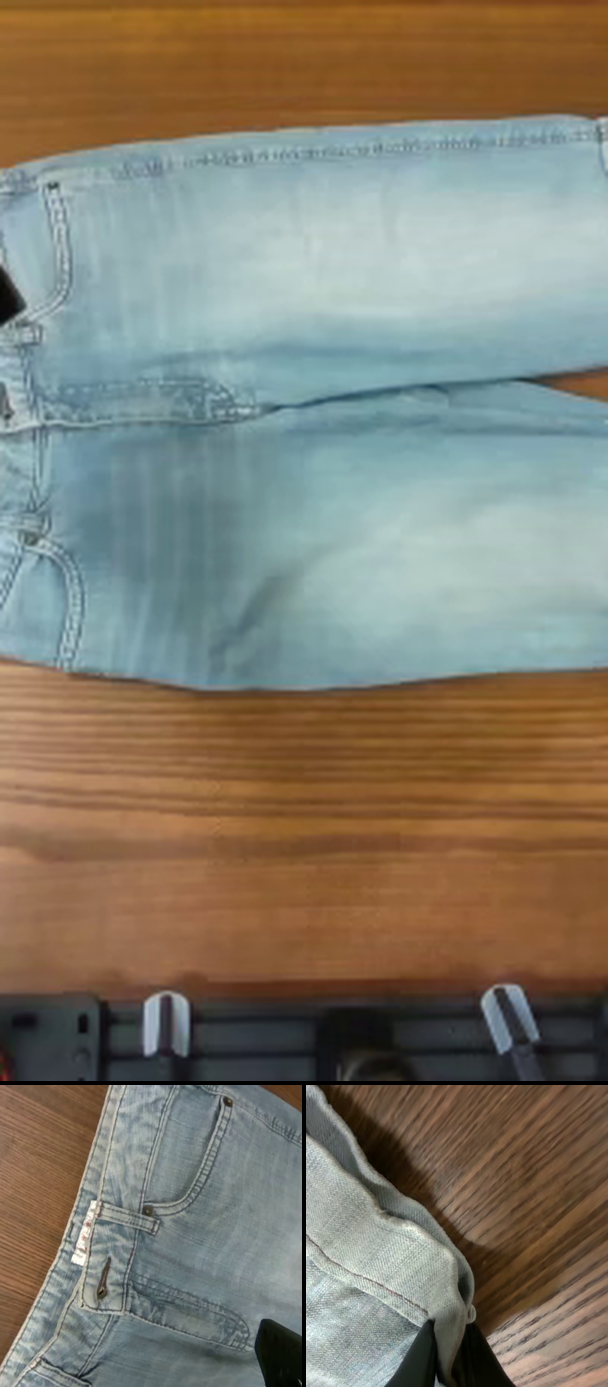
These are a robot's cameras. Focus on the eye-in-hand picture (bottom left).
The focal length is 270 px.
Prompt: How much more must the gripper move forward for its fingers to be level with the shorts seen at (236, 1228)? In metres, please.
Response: 0.163

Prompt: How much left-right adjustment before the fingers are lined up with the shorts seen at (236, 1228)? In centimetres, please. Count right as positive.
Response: 10.4

